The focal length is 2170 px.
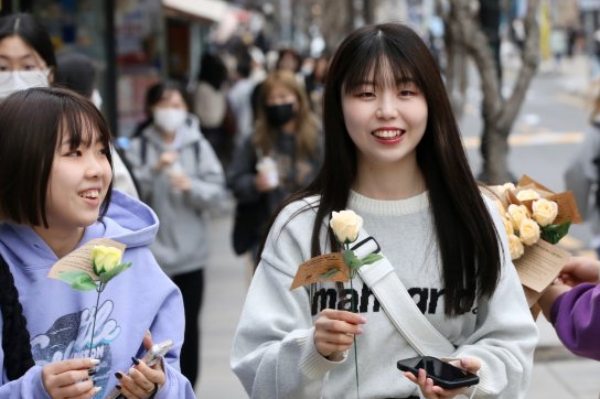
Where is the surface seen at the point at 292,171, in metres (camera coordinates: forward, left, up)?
(13.46, 0.04, 0.17)

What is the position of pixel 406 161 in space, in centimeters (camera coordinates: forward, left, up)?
(533, -26, 9)

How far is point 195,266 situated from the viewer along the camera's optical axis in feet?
38.6

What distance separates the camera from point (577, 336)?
544 cm

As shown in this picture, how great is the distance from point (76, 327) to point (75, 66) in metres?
4.76

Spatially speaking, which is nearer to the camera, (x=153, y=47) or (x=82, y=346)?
(x=82, y=346)

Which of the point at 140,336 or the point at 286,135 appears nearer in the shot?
the point at 140,336

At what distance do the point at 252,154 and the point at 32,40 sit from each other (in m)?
5.38

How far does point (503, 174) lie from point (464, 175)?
9745 mm

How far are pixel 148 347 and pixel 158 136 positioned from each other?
7.83 meters

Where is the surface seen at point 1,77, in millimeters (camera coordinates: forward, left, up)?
(8069, 1103, 451)

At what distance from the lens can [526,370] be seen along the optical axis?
16.9 feet

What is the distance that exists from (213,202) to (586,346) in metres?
6.66

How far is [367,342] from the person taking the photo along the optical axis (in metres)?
5.07

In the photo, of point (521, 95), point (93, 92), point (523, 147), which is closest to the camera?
point (93, 92)

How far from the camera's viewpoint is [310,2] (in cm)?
7715

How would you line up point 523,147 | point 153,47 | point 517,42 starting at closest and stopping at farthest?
point 153,47
point 523,147
point 517,42

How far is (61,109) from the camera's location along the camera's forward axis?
191 inches

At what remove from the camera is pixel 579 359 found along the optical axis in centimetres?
1462

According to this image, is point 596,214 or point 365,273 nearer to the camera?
point 365,273

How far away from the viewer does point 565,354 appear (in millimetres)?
14744

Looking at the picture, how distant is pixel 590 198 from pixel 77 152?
30.0ft

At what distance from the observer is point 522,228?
587 cm
